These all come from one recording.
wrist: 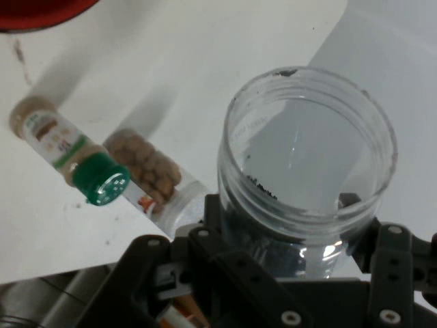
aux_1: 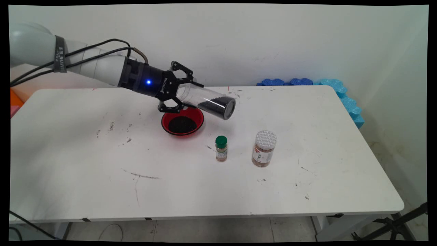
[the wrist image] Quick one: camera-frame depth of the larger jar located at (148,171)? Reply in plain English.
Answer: Measured from the camera, the larger jar located at (148,171) is 16.7 in away.
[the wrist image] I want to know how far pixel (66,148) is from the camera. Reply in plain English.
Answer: The distance from the camera to pixel (66,148) is 12.0 in.
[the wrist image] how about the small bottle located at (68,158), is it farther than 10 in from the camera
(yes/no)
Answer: Yes
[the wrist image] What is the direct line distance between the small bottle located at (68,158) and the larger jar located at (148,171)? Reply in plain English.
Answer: The vector from the small bottle located at (68,158) to the larger jar located at (148,171) has a length of 5.0 in.
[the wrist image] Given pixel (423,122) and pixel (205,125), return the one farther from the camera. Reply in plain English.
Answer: Between pixel (423,122) and pixel (205,125), the greater distance from the camera belongs to pixel (423,122).
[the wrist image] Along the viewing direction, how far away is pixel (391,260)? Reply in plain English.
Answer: In camera coordinates, pixel (391,260) has a depth of 4.7 in.
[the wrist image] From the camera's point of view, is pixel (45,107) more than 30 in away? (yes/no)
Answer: No
